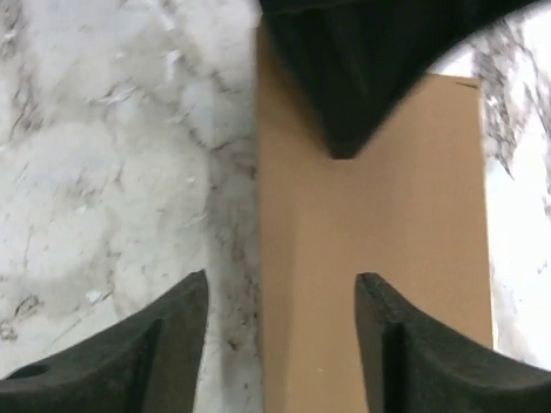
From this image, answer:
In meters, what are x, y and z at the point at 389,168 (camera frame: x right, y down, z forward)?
(0.059, -0.020, 0.237)

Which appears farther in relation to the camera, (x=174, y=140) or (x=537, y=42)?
(x=537, y=42)

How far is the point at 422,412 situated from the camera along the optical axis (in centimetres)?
7.5

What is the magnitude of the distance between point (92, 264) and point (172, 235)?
0.042 metres

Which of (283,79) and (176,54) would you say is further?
(176,54)

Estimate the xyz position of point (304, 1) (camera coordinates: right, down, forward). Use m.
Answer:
(0.009, -0.061, 0.139)

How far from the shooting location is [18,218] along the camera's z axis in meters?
0.230

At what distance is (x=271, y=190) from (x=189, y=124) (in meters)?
0.085

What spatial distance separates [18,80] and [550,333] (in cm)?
37.8

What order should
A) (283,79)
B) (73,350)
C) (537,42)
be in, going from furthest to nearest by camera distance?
1. (537,42)
2. (283,79)
3. (73,350)

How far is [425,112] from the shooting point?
25.6 centimetres

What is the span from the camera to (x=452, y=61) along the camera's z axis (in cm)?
31.8

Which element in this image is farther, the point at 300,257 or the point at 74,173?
the point at 74,173

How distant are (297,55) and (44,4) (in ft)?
0.505

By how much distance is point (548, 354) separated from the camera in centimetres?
32.6

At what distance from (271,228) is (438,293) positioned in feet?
0.378

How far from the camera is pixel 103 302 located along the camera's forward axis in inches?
9.40

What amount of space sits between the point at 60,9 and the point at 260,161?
0.140 meters

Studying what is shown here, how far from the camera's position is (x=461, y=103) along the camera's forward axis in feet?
0.897

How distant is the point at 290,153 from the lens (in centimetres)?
20.3

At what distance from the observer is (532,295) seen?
326 mm

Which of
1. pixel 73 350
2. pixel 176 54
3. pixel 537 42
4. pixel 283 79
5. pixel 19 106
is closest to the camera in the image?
pixel 73 350

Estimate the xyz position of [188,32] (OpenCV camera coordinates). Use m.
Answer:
(-0.048, -0.097, 0.263)
